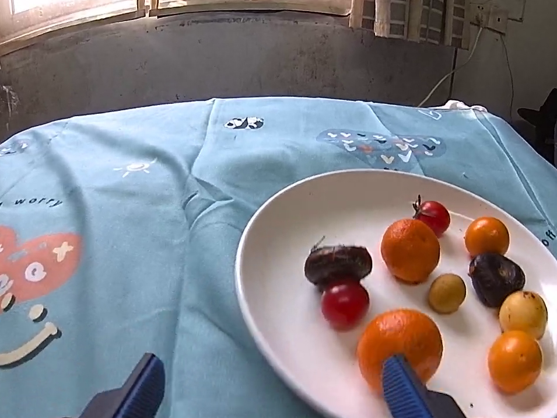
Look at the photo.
Not the length, the width: how wide is the smaller red tomato located at 344,302? Answer in m. A rough figure will do.
~0.03 m
How far from the orange fruit located at 409,244 is the smaller red tomato located at 344,302? Answer in m. A rough figure will do.
~0.07 m
Need depth of the orange fruit located at 409,244 from the camera. Answer in m. A rough figure will do.
~0.23 m
